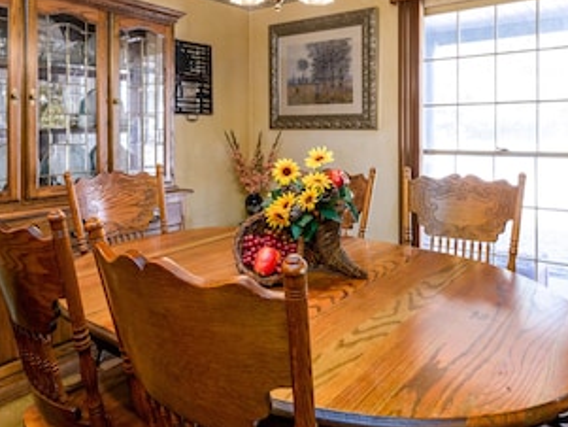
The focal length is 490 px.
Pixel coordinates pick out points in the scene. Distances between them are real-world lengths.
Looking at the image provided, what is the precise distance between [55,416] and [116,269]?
0.66 metres

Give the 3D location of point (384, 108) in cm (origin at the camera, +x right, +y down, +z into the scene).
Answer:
(70, -75, 340)

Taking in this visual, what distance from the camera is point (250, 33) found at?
3980 millimetres

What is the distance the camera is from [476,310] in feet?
4.54

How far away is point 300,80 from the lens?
3.74 metres

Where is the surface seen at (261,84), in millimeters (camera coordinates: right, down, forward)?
(-192, -1101, 3994)

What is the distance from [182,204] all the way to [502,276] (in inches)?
76.4

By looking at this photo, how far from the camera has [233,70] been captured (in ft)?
12.8

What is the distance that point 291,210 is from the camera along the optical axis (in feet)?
4.99

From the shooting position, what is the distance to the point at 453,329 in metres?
1.26

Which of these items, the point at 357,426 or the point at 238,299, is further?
the point at 357,426

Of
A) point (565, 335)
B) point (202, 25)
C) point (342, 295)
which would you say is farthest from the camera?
point (202, 25)

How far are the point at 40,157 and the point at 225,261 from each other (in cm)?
132

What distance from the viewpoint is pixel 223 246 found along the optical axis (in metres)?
2.02

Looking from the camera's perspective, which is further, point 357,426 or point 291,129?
point 291,129

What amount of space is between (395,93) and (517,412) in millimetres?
2693

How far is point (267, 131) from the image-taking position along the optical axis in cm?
402

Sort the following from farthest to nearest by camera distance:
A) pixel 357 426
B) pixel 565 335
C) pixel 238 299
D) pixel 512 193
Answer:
pixel 512 193 → pixel 565 335 → pixel 357 426 → pixel 238 299

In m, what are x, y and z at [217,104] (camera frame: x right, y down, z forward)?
(-0.53, -0.88, 3.82)

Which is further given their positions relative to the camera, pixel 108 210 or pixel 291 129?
pixel 291 129

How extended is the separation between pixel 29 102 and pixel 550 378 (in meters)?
2.37

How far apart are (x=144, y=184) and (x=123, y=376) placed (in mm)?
920

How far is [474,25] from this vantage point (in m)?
3.01
